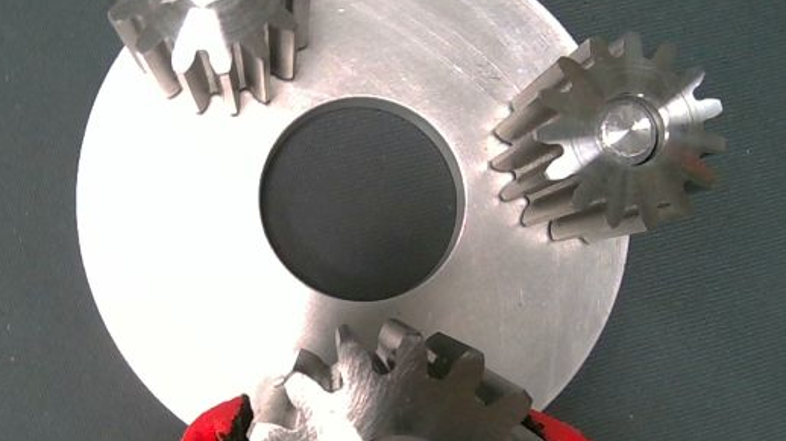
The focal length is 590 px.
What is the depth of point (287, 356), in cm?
14.0
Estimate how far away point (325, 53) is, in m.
0.143
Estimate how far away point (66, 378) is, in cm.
14.1
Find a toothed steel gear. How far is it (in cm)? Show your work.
Position in the image: (606, 135)
Edges: (589, 40), (625, 234)
Size in the image = √((625 − 589)² + (234 − 40)²) = 197 px
Physical size ≈ 4.1 cm
Depth = focal length × physical size ÷ size in the image = 590 × 4.1 ÷ 197 = 12.3 cm
